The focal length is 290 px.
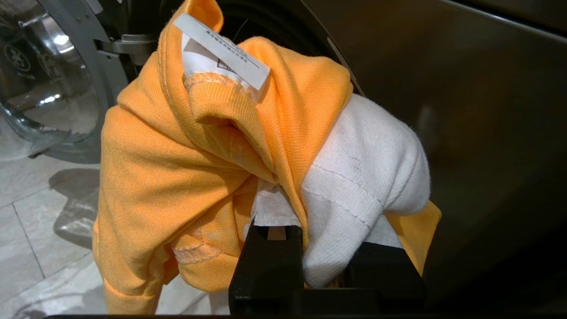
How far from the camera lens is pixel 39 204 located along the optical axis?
38.36 inches

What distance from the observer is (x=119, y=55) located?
0.511 meters

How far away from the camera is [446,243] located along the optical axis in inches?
9.93

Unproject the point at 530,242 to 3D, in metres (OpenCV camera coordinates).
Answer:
(0.187, 0.063, 0.216)

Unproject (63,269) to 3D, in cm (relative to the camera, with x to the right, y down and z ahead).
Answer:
(-65.1, 32.4, 84.4)

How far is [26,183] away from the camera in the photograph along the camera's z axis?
1.019 meters

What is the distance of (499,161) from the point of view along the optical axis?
0.645ft

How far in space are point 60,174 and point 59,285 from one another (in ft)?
1.437

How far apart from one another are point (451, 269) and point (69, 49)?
66.2 cm

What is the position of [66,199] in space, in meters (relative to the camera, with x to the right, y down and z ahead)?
(-0.758, 0.138, 0.997)

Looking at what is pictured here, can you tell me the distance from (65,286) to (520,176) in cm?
105.9

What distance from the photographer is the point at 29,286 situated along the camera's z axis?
0.802 metres

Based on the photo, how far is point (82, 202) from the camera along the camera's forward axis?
0.996m

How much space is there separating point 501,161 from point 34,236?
46.94 inches

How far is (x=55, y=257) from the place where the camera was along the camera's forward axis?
0.861 m

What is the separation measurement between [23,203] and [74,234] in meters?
0.235

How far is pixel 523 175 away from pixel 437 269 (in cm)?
13.4

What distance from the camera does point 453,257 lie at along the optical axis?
0.855ft
